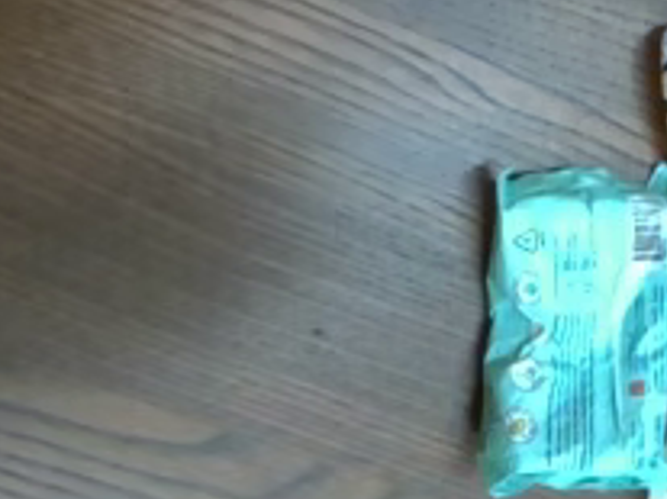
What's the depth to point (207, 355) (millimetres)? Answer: roughly 392mm
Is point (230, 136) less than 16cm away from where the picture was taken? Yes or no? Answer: no
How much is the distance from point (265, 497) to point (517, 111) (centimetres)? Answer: roughly 17.2cm
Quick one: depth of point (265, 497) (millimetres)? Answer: roughly 402mm
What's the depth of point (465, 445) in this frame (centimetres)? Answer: roughly 40.7cm
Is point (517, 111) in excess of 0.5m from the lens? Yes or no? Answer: no
